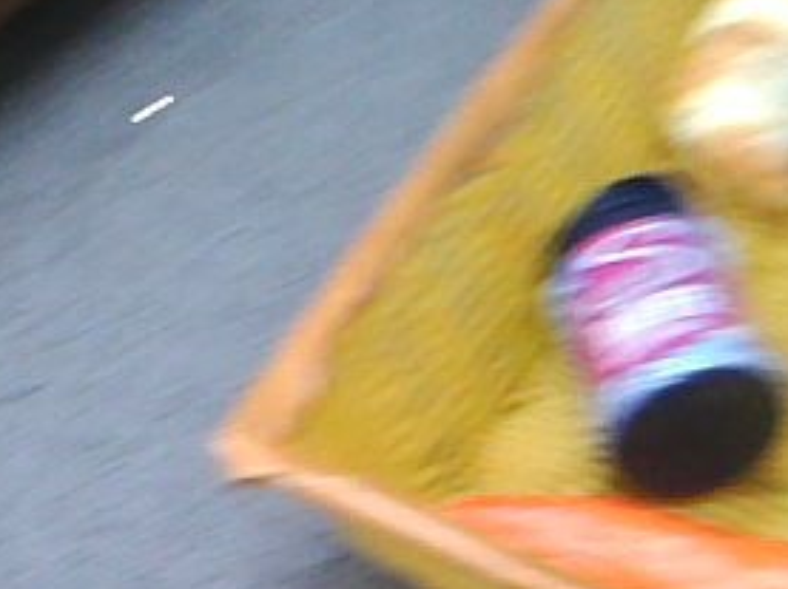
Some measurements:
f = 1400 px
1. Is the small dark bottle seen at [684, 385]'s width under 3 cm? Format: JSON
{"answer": false}
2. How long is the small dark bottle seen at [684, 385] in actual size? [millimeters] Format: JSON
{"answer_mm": 86}
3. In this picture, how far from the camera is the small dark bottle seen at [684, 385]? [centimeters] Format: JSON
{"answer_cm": 34.0}
